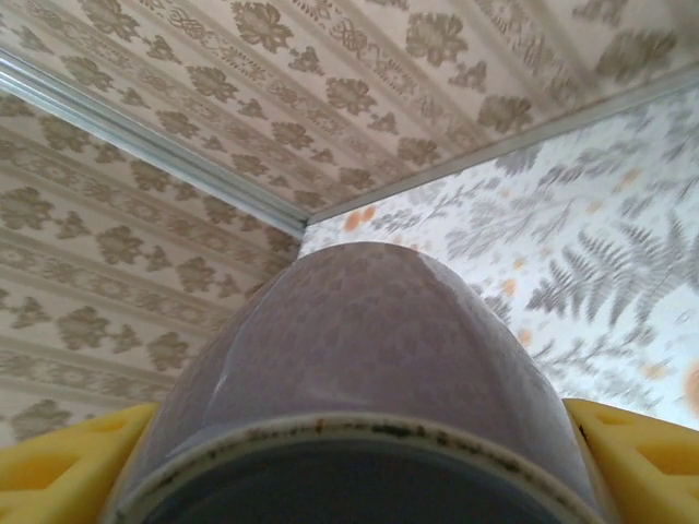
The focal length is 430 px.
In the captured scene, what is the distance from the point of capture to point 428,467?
0.182 feet

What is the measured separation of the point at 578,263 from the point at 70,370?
693 mm

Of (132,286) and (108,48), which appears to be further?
(132,286)

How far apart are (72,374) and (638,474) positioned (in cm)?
74.3

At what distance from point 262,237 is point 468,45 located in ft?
1.81

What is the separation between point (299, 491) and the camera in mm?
57

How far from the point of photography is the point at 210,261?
792 mm

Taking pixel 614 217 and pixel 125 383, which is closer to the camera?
pixel 614 217

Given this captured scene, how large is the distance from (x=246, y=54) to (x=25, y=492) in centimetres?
55.1

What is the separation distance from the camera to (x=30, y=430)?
59.0 centimetres

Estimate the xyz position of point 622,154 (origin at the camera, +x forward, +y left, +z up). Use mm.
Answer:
(410, -261, 104)

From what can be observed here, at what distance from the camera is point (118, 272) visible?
68.9cm

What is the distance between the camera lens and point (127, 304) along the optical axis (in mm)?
691

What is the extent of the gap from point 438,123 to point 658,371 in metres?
0.38

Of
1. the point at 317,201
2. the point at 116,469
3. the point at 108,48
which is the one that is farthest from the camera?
the point at 317,201

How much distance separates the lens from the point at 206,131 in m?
0.69

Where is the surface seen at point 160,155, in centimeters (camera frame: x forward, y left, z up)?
(74.0, 33.6, 18.5)

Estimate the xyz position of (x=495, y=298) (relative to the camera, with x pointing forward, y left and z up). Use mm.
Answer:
(455, -152, -39)

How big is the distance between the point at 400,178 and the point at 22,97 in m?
0.59

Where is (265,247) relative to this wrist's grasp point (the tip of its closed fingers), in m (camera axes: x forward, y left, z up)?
(0.778, 0.178, 0.065)

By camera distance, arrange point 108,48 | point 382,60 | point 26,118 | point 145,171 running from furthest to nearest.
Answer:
point 145,171
point 26,118
point 108,48
point 382,60

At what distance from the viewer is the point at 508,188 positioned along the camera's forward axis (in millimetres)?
500

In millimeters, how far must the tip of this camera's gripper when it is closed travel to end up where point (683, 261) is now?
360

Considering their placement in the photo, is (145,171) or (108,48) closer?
(108,48)

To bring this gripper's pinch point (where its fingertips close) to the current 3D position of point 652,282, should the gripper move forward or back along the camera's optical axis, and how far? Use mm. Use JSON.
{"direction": "forward", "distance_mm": 254}

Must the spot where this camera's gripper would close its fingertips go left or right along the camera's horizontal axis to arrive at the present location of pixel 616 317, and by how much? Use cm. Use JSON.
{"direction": "right", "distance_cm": 22.2}

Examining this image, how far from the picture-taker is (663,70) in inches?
16.56
